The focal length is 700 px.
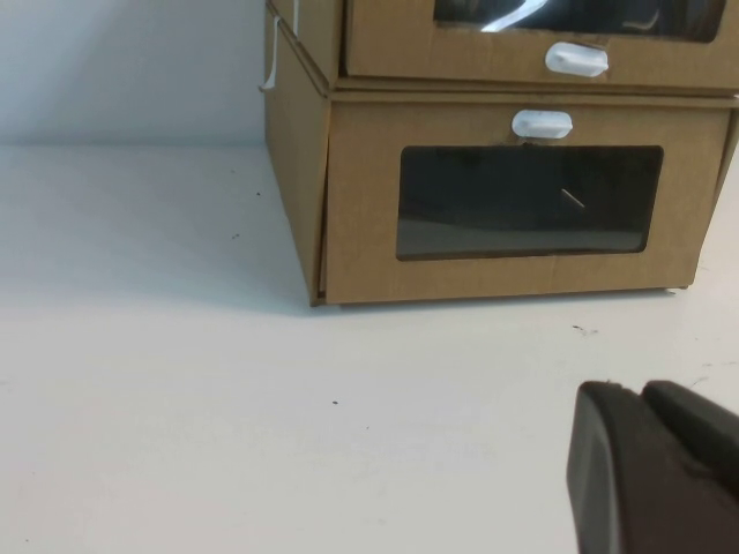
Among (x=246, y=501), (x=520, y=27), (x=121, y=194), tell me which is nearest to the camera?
(x=246, y=501)

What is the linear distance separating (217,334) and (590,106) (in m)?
0.27

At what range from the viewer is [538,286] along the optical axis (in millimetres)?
494

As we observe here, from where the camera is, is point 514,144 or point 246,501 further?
point 514,144

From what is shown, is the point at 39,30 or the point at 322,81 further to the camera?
the point at 39,30

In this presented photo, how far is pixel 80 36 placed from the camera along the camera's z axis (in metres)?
0.67

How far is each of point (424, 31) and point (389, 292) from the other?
166mm

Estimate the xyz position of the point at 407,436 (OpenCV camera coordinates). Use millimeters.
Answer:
(22, 80, 368)

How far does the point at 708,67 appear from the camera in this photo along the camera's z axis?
432 mm

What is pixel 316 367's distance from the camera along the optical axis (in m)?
0.41

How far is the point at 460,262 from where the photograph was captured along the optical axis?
47.2cm

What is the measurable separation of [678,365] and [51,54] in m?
0.61

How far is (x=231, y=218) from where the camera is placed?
0.59 meters

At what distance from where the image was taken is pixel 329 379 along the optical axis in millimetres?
406

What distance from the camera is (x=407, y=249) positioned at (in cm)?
46.1

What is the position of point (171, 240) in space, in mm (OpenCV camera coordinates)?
(-149, -33, 544)

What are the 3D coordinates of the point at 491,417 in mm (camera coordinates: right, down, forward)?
(70, 74, 387)

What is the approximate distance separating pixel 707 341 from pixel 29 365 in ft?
1.38

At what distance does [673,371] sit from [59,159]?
0.56 metres

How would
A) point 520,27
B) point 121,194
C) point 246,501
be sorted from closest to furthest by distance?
point 246,501
point 520,27
point 121,194

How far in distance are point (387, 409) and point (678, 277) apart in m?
0.26

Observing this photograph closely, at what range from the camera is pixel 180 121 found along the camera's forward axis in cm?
72.9

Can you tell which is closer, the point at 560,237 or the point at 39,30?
the point at 560,237
